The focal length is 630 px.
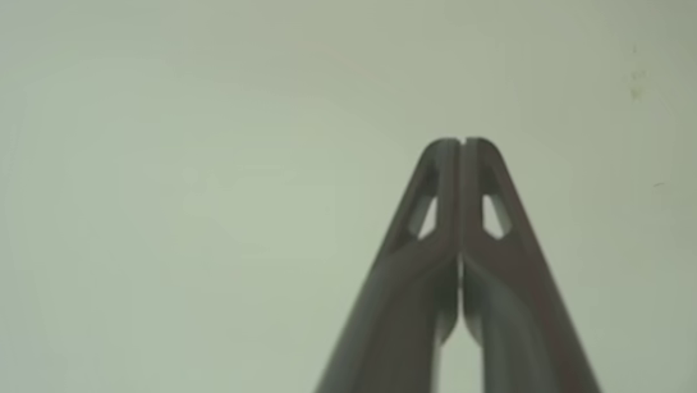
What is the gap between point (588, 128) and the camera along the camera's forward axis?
654mm

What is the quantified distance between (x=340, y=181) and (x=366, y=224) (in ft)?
0.198

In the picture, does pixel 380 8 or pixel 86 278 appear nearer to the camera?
pixel 380 8

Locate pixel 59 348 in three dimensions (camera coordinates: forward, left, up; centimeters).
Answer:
(80.9, 32.3, -17.1)

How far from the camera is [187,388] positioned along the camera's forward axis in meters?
0.855

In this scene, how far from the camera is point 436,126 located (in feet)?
2.151

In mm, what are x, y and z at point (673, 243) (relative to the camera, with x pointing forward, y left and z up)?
(738, -409, -64)

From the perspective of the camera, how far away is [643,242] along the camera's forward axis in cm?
73.8

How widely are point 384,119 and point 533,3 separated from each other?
0.194 meters

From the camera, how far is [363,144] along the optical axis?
0.671 meters

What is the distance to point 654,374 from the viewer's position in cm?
86.4

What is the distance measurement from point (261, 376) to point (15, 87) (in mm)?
437

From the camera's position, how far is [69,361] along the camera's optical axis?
821 millimetres

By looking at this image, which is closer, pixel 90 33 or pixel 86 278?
pixel 90 33

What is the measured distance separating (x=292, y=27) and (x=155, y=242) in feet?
0.942

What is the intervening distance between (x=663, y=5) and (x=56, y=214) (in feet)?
2.156

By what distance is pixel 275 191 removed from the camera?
70.4 centimetres

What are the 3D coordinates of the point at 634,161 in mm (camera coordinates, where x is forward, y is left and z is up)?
(677, -329, 38)

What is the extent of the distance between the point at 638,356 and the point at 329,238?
1.567 feet

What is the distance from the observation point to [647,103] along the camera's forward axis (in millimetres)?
635

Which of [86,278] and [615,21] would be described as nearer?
[615,21]
